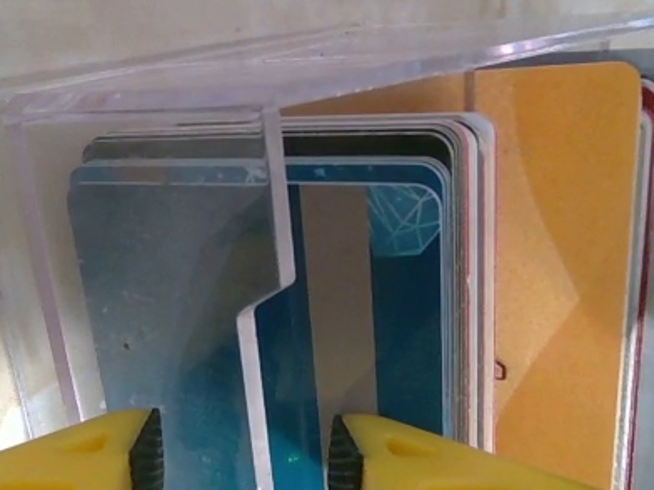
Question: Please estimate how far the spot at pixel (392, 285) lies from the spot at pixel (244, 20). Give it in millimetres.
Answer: 68 mm

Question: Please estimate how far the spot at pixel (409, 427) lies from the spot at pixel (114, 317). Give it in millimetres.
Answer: 43 mm

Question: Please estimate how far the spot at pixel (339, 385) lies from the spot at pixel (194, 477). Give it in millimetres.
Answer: 26 mm

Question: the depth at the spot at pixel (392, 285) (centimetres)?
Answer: 8.4 cm

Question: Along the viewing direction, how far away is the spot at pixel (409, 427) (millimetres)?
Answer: 87 mm

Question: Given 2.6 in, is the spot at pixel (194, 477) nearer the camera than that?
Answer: no

